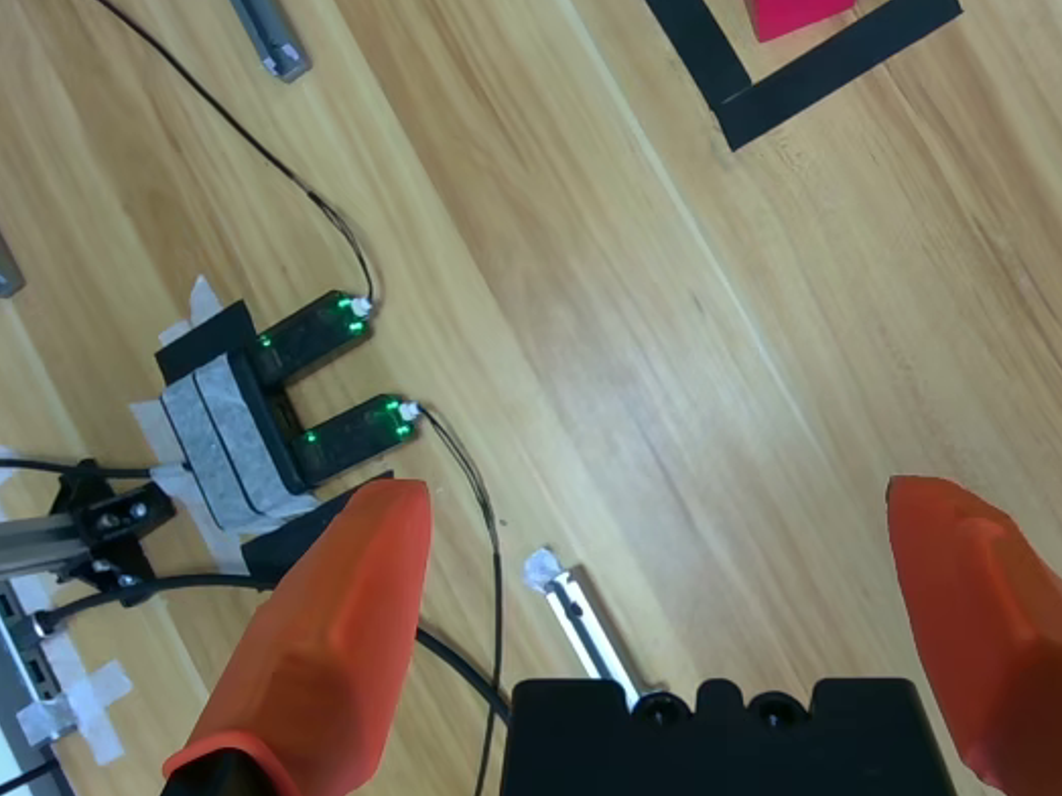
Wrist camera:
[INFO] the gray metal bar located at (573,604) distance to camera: 0.344m.
